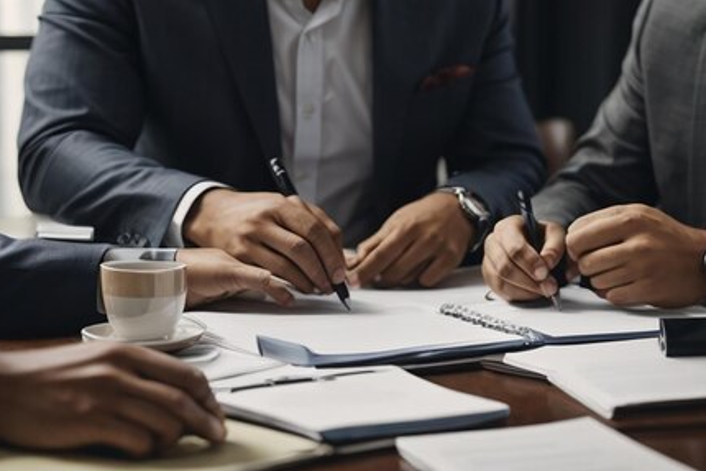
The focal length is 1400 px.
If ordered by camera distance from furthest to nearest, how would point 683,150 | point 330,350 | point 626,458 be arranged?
point 683,150 > point 330,350 > point 626,458

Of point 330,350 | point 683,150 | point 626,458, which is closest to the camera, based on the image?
point 626,458

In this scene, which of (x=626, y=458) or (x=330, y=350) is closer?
(x=626, y=458)

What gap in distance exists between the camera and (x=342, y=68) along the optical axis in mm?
2560

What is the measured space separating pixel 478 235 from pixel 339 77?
1.80ft

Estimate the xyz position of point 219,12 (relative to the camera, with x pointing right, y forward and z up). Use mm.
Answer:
(-227, 2382, 379)

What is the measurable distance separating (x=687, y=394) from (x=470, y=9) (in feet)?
4.48

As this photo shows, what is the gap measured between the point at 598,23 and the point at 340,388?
2403mm

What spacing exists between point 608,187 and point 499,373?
3.32 ft

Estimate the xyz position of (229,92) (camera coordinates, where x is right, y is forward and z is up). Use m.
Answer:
(-0.21, 2.41, 0.24)

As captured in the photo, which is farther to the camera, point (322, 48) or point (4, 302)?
point (322, 48)

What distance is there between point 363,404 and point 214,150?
1216mm

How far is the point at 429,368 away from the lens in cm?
151

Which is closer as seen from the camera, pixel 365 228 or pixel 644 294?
pixel 644 294

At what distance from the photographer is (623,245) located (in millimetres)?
1774

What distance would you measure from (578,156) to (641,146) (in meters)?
0.11

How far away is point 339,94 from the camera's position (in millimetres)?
2560

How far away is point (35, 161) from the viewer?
229cm

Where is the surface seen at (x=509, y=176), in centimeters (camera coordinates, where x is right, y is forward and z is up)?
(28, 246, 10)

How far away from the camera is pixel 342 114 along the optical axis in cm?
256

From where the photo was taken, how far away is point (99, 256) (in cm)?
170

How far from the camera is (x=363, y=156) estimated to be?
257 cm

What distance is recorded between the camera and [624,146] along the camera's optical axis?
2476 millimetres
